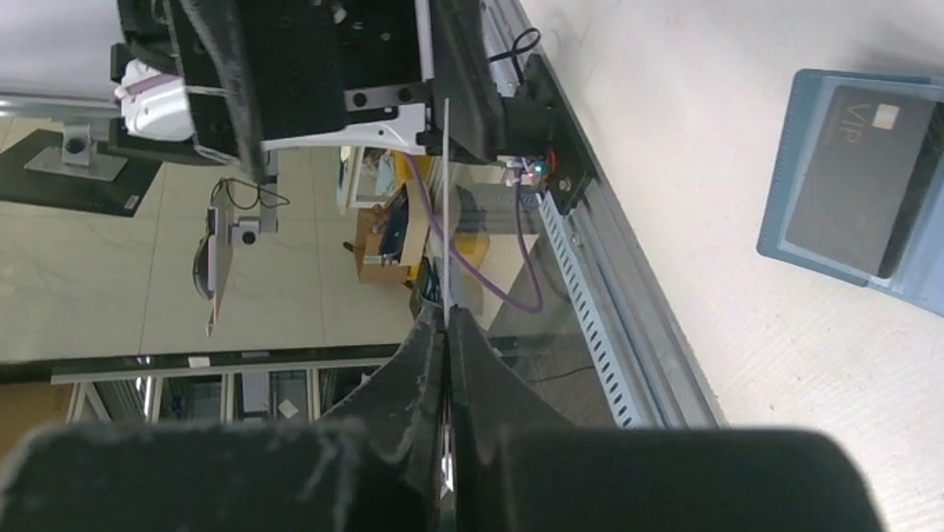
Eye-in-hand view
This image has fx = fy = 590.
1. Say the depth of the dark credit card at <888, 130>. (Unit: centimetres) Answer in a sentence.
From where the picture was taken, the dark credit card at <888, 130> is about 28.2 cm away.
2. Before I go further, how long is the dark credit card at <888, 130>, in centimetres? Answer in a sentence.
The longest measurement of the dark credit card at <888, 130> is around 8.4 cm.
